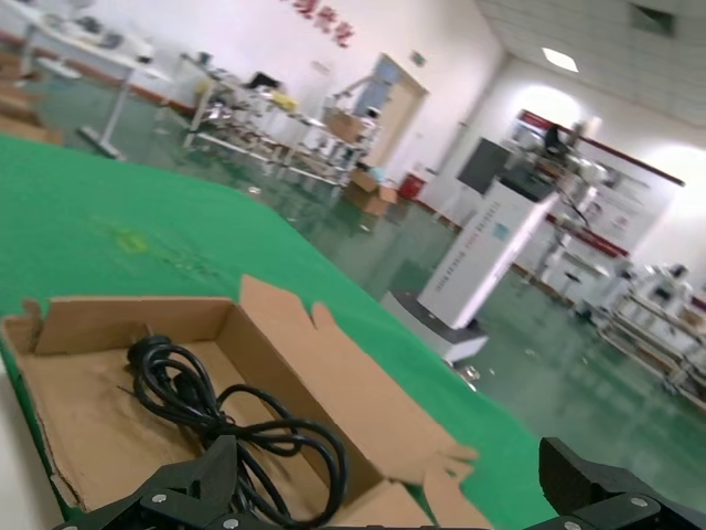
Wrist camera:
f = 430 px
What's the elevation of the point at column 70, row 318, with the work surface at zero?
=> Approximately 0.038 metres
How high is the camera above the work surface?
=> Approximately 0.279 metres
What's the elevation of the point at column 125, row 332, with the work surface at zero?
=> Approximately 0.020 metres
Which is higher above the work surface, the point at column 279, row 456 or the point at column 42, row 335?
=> The point at column 42, row 335
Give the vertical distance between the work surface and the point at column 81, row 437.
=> Approximately 0.000 metres
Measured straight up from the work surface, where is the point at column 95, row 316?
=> Approximately 0.039 metres
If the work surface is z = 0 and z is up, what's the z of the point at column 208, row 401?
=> Approximately 0.030 metres
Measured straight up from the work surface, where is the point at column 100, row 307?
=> Approximately 0.048 metres
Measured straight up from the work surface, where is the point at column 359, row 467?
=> Approximately 0.036 metres
